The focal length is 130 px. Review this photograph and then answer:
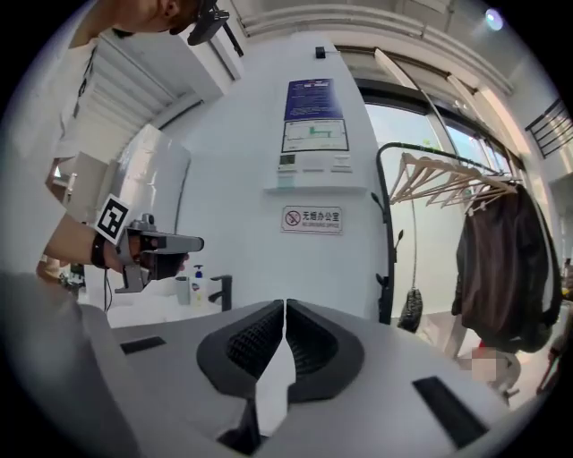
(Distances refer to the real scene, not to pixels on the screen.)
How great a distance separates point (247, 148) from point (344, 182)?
21.41 inches

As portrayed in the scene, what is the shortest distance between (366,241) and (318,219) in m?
0.21

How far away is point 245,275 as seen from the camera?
578 mm

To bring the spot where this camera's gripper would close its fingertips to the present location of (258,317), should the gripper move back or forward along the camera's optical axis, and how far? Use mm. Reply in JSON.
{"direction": "back", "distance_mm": 29}

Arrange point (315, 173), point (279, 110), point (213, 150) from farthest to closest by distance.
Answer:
point (213, 150) → point (279, 110) → point (315, 173)

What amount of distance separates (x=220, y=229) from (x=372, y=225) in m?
0.68

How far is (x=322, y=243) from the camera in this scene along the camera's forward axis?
52.0 cm

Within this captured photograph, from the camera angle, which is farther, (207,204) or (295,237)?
(207,204)

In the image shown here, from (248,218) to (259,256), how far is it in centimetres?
18.1

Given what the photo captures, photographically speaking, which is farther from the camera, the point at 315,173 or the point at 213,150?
the point at 213,150

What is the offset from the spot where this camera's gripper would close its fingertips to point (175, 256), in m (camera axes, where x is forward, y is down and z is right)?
(0.105, -0.009, -0.204)

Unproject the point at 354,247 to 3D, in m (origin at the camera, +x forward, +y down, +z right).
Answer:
(0.482, 0.055, 0.259)

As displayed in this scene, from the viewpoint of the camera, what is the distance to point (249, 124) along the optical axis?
684 millimetres

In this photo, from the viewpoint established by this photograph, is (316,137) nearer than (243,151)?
Yes

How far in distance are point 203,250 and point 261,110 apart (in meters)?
0.92

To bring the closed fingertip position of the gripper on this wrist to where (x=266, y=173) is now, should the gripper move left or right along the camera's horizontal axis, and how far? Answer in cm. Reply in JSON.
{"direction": "left", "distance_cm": 8.2}

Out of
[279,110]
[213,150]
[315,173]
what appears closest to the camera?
[315,173]

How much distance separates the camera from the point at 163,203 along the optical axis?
61.5 cm

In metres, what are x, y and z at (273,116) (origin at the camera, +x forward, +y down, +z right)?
(0.614, -0.650, -0.071)

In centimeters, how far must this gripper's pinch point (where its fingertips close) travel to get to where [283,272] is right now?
45.1

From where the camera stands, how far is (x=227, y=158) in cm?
68.3

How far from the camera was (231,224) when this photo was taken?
0.63 m

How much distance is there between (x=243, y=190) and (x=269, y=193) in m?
0.14

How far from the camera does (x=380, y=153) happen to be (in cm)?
43.3

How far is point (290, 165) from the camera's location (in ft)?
1.77

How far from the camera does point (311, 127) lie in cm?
54.6

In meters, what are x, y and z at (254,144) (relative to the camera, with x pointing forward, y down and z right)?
(0.653, -0.487, -0.173)
